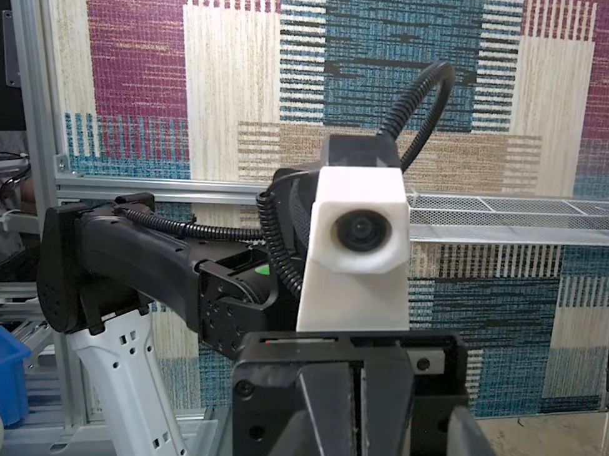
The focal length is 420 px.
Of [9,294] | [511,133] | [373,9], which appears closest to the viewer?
[373,9]

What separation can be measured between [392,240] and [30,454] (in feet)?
2.740

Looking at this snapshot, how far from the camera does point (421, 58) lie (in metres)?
0.654

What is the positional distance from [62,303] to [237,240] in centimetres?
18.2

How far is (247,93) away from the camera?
0.683m

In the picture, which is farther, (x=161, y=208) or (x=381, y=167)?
(x=161, y=208)

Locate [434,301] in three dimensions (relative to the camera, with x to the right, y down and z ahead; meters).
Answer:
(0.250, 0.129, 0.775)

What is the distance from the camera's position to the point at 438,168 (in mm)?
703

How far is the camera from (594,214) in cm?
66.0

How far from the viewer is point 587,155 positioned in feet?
2.244

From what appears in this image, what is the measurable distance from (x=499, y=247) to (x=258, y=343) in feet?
2.195

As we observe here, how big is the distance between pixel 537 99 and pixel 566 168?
0.135 m

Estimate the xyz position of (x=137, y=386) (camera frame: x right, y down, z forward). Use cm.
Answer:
(-15.9, 14.5, 47.0)

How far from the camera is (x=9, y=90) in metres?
0.802

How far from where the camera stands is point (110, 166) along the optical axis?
72.5cm

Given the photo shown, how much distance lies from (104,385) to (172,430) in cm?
8.4

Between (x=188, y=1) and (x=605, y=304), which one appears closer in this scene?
(x=188, y=1)

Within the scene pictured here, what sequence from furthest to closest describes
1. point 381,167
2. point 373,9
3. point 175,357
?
point 175,357 > point 373,9 > point 381,167

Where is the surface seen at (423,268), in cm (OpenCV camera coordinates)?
(22.4, 6.9, 75.7)

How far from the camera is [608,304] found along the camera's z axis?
0.761m

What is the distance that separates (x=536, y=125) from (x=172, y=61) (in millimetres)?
607

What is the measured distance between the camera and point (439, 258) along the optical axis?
75.0cm
